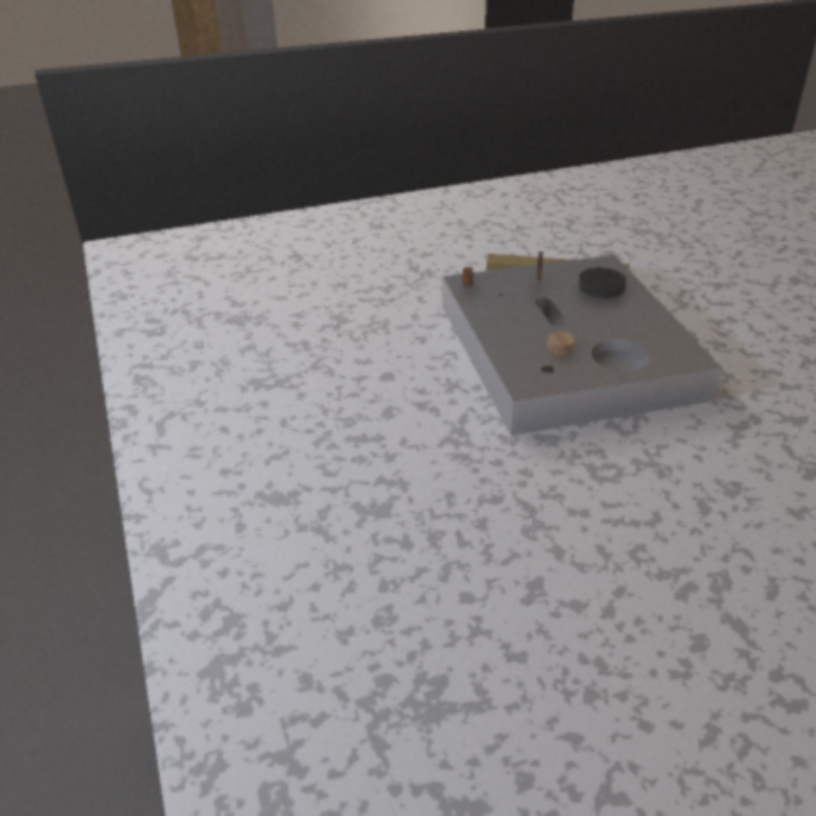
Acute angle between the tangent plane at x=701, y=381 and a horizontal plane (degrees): 90
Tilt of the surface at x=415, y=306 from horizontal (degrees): 0
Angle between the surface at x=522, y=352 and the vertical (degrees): 90
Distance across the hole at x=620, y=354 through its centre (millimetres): 41
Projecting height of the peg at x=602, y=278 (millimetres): 7
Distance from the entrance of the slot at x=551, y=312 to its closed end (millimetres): 15
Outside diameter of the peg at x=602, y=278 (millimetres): 38
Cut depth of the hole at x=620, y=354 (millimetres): 10
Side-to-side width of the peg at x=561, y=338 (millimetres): 18
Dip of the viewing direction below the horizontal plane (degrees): 37
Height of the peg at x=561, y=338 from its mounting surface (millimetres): 7
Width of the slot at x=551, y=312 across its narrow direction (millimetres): 14
